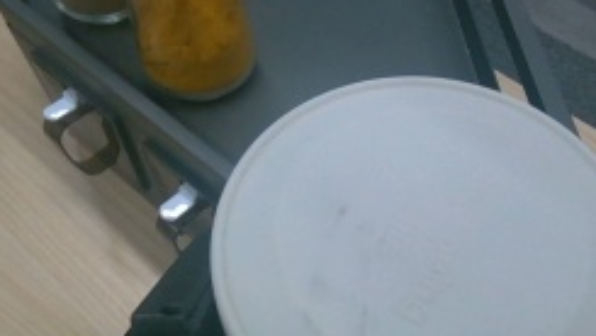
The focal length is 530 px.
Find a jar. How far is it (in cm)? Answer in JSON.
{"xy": [195, 37], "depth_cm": 25.4}
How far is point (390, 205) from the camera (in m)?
0.072
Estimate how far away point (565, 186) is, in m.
0.075
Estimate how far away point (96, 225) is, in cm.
37.4
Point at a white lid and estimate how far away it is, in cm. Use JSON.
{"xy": [431, 256], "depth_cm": 6.8}
